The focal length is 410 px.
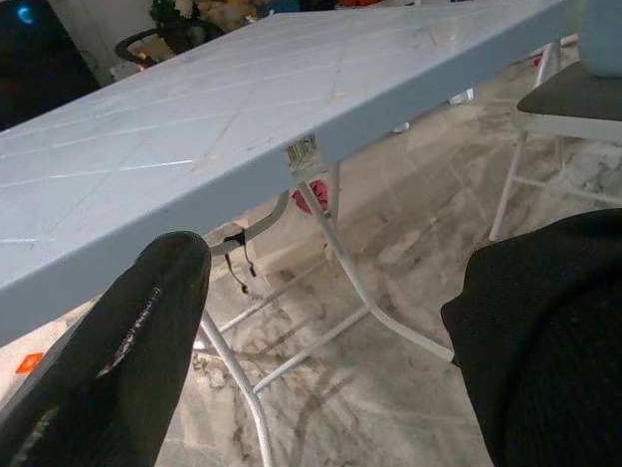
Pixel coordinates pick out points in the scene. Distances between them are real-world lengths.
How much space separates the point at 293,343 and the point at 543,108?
83.6 cm

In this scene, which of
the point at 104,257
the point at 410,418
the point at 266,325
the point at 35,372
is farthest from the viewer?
the point at 266,325

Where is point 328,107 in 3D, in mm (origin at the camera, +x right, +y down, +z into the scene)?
(17, -117, 378)

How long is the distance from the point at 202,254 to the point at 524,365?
0.244 ft

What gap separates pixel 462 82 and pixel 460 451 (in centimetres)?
71.8

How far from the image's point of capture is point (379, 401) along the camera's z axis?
92.9 centimetres

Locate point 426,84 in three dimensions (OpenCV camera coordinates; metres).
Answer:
(0.112, -0.145, 0.395)

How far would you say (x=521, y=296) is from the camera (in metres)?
0.095

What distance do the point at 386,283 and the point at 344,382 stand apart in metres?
0.324

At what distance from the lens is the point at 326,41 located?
0.610 m

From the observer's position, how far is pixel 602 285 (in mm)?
81

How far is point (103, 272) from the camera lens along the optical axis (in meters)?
0.296

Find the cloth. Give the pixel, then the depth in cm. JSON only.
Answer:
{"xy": [550, 335], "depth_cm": 8.3}

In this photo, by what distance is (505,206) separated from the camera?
1138mm

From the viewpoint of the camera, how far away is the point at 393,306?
1117 millimetres

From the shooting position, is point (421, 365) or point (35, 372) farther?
point (421, 365)

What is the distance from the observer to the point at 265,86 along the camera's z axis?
0.503 m

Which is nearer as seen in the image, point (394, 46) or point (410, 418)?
point (394, 46)
